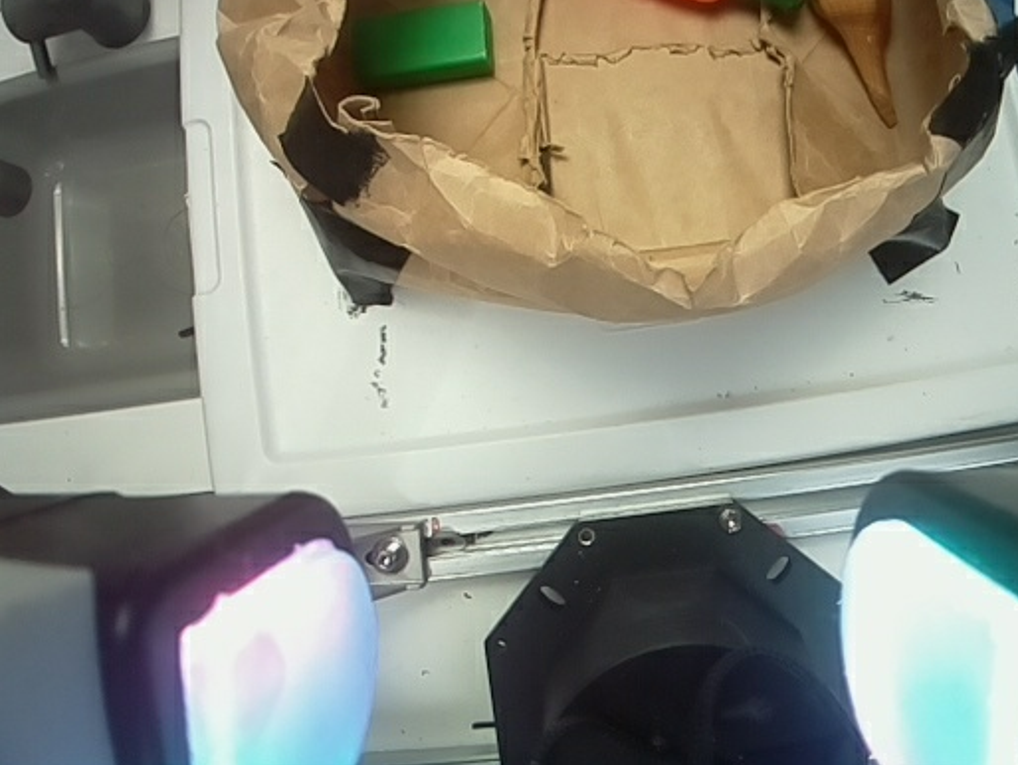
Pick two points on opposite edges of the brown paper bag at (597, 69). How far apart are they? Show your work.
Physical size ≈ 22.5 cm
Edges: (228, 69), (1009, 69)
Size in pixels = 1009 - 228 = 781 px
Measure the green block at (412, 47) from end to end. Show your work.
Physical size ≈ 6.2 cm
Edges: (353, 56), (490, 37)
Size in pixels = √((490 - 353)² + (56 - 37)²) = 138 px
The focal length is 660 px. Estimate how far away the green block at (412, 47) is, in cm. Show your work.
Depth = focal length × physical size / size in pixels = 660 × 6.2 / 138 = 29.7 cm
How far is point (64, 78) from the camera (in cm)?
33.0
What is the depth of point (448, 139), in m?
0.290
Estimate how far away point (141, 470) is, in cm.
30.9
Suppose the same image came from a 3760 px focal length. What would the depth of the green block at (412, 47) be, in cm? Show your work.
Depth = focal length × physical size / size in pixels = 3760 × 6.2 / 138 = 168.9 cm
